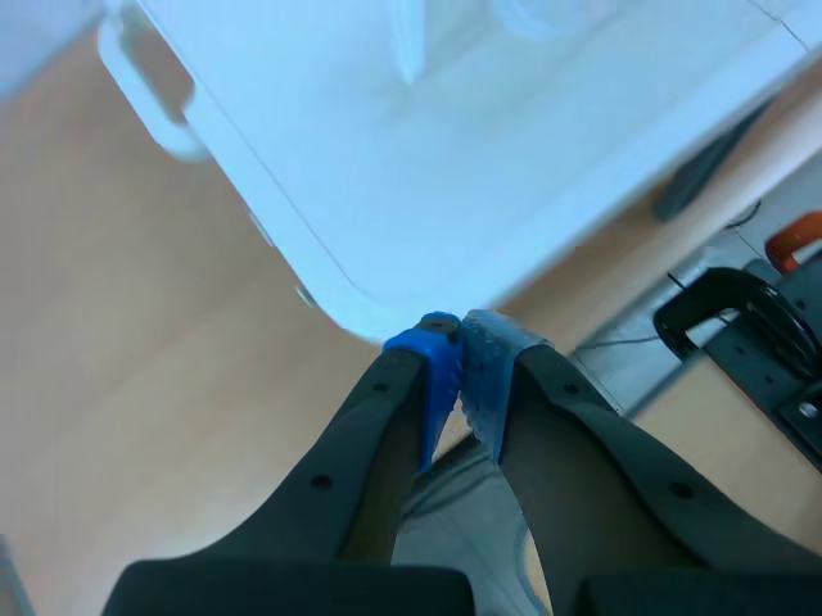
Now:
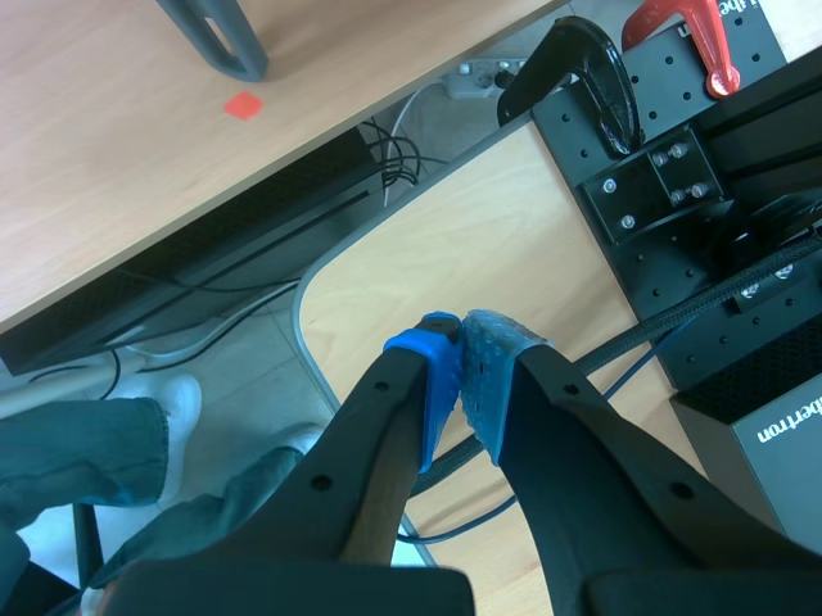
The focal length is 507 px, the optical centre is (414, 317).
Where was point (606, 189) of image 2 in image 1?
[806, 413]
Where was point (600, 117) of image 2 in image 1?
[775, 345]
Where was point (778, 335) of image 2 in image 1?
out of view
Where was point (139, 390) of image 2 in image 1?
hidden
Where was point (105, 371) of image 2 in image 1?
hidden
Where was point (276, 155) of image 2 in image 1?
hidden
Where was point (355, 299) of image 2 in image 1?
hidden
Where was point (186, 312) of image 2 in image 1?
hidden
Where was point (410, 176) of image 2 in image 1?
hidden
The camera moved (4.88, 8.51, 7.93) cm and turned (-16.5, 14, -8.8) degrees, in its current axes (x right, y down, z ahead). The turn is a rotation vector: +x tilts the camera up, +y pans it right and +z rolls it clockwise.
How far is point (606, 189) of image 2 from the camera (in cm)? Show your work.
Match in image 1: (806, 413)
Lens distortion: small
Without the rotation = (806, 413) rotated by (16.5, -14, 8.8) degrees = (625, 304)
Disparity in y = 304 - 189 = 115 px
Pixels from centre = 304 - 317 = -13 px
Depth = (focal length · move down - pixels from centre · move ahead) / disparity = (507 · 8.51 - (-13) · 7.93) / 115 = (4314.57 - (-103.09)) / 115 = 4417.66 / 115 = 38.4 cm
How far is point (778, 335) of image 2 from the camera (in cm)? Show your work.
Match in image 1: out of view, so can't triangulate
Depth by eye ≈ 40.2 cm
